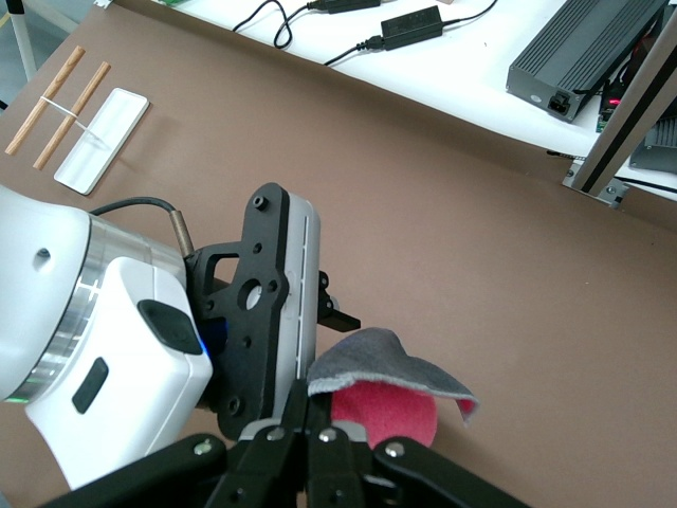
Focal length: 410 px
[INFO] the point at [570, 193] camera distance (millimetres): 603
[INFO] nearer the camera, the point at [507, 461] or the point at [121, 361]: point at [121, 361]
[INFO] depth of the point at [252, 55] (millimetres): 851
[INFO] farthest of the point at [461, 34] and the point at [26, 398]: point at [461, 34]
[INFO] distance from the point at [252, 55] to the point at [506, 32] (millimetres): 497
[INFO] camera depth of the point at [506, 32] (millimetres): 720
